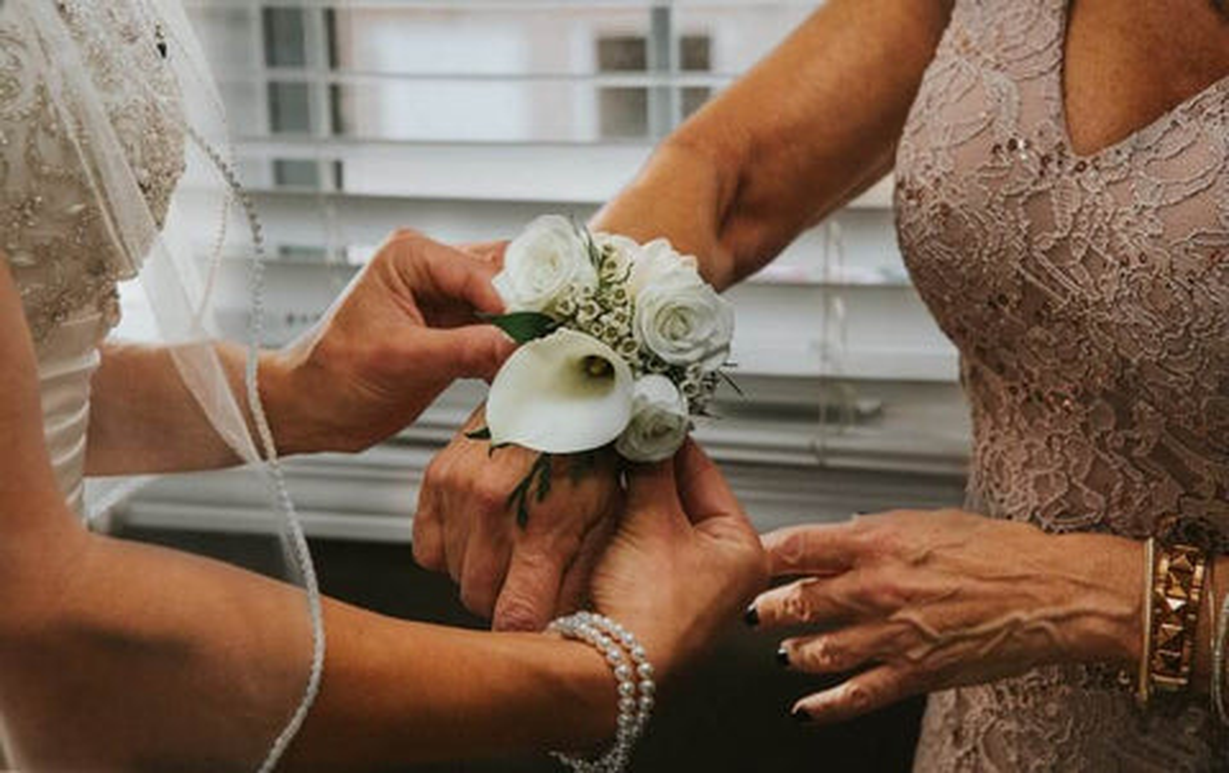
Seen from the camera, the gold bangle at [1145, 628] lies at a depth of 956 mm.
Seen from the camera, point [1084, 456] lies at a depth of 997 mm.
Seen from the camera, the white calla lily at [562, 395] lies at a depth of 923 mm.
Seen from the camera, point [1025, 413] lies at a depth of 1019 mm.
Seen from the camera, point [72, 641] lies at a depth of 775 mm.
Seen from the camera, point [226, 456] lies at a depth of 855 mm.
